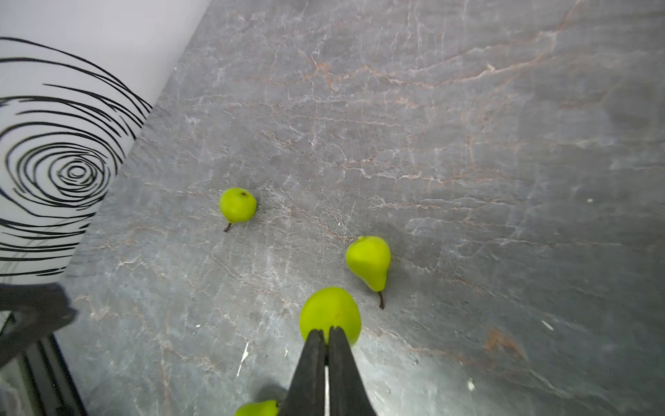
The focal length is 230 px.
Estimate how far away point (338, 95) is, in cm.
22.5
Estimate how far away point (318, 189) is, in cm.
20.7
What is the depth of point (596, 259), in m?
0.13
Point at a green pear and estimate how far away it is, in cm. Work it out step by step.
Pixel: (329, 312)
Edges: (300, 314), (360, 316)
Apparent span = √((360 − 300)² + (316 − 314)²) = 60 px
Real span ≈ 3.0 cm
Distance = focal length × real span / apparent span = 230 × 3.0 / 60 = 11.5 cm
